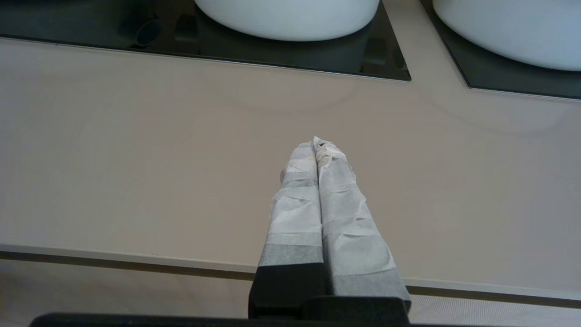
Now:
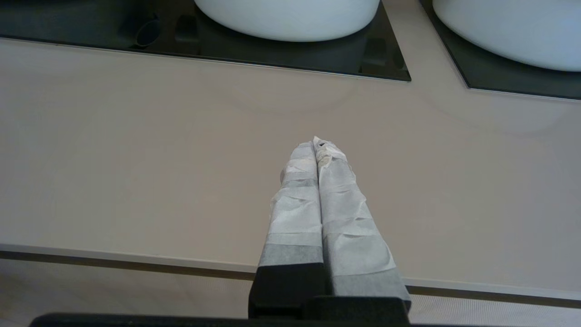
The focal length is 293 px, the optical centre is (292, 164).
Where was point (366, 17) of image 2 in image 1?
[366, 16]
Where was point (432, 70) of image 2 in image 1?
[433, 70]
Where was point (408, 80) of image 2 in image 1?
[408, 79]
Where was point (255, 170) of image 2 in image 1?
[256, 170]
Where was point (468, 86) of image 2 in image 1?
[469, 86]
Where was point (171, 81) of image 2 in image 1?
[171, 81]
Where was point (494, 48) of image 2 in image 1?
[495, 48]
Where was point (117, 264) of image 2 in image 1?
[117, 264]
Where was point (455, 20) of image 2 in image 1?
[455, 19]
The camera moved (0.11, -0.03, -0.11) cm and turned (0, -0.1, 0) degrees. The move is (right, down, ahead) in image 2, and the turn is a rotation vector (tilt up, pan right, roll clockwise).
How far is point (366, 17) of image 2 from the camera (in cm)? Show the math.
Match in image 1: (366, 16)
Lens distortion: small
With the camera's turn undone = (366, 16) rotated by (0, 0.1, 0) degrees = (367, 16)
Parallax in x = 367 - 366 = 1 px, too small to triangulate
Estimated depth ≈ 44.7 cm
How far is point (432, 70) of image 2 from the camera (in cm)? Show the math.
Match in image 1: (433, 70)
Lens distortion: small
With the camera's turn undone = (433, 70) rotated by (0, 0.1, 0) degrees = (434, 70)
Parallax in x = 434 - 432 = 2 px, too small to triangulate
Estimated depth ≈ 41.6 cm
